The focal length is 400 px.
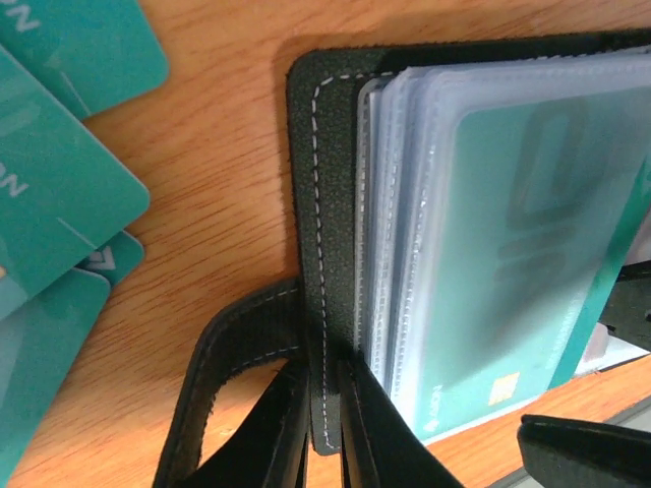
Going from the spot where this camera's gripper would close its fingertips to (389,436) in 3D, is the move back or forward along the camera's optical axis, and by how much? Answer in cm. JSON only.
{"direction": "back", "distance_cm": 3.6}

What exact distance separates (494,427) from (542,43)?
12.9cm

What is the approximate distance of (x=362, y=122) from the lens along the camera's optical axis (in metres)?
0.06

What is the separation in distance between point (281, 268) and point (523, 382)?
7.6 centimetres

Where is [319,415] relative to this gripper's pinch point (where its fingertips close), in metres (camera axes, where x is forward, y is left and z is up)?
(0.004, 0.001, -0.010)

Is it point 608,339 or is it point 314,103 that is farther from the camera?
point 608,339

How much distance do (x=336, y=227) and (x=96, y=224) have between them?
39 mm

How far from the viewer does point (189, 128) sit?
0.06m

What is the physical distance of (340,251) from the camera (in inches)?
2.97

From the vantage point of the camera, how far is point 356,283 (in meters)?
0.08

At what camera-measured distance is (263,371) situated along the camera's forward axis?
0.09 meters

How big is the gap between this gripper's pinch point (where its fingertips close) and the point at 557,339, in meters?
0.06

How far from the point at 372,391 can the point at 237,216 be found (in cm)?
4.1

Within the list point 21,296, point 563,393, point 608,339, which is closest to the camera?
point 21,296

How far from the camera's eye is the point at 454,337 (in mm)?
87

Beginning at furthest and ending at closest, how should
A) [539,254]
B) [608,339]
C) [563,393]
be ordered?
[563,393], [608,339], [539,254]

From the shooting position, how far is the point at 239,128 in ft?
0.21

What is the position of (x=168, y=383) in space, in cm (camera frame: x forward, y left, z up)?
(8.5, 3.3, -3.1)

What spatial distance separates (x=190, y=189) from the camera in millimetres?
66

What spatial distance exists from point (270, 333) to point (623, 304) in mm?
92

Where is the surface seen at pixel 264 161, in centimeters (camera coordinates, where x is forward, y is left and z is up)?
(6.7, 1.0, 1.3)

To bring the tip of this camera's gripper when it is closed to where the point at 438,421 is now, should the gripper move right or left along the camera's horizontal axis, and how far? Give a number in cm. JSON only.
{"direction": "right", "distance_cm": 3.0}

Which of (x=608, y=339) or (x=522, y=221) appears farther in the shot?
(x=608, y=339)

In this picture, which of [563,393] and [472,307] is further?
[563,393]

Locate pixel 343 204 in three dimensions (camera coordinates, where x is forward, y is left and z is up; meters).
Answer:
(0.071, -0.004, 0.006)

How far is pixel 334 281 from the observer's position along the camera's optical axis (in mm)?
78
